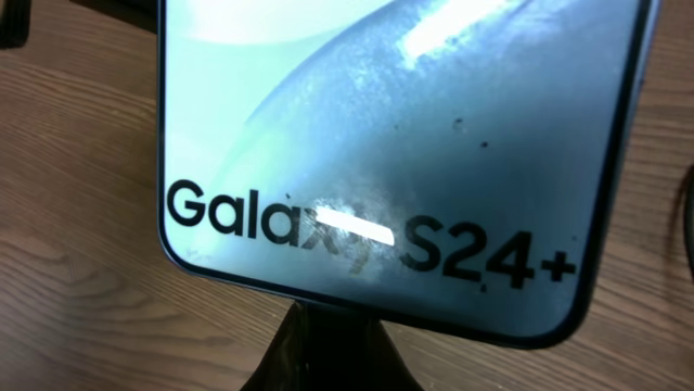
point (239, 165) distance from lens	60 millimetres
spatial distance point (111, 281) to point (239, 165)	313 millimetres
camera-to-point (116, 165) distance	330 millimetres
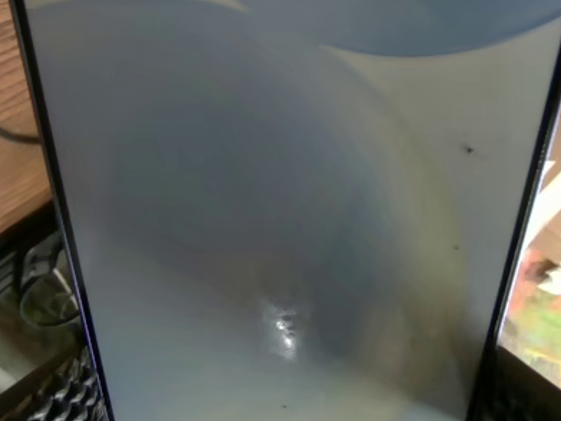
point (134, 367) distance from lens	89 millimetres
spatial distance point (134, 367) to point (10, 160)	296 millimetres
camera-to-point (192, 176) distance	71 millimetres
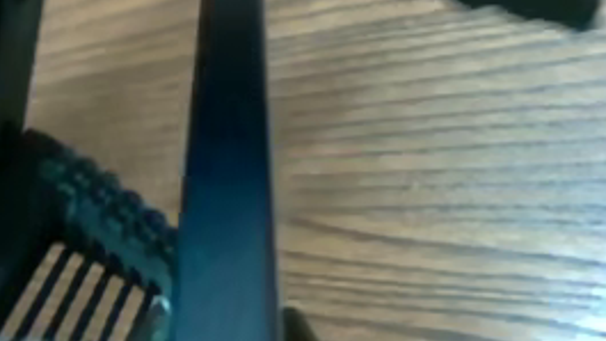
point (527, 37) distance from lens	297 millimetres
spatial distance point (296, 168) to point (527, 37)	105 millimetres
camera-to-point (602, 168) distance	271 millimetres
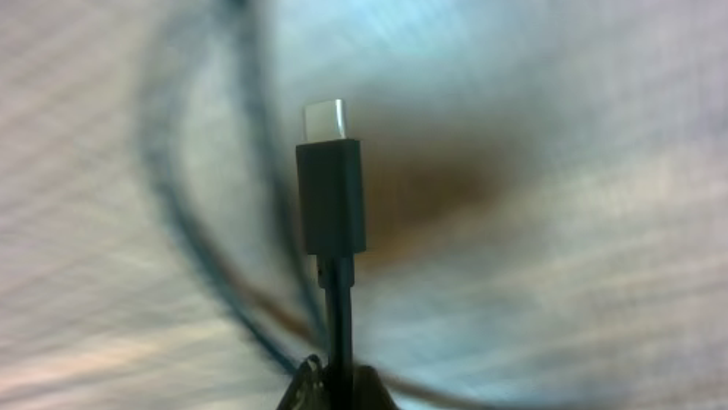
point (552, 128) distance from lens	109 millimetres
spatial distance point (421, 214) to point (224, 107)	53 millimetres
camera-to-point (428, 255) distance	115 millimetres
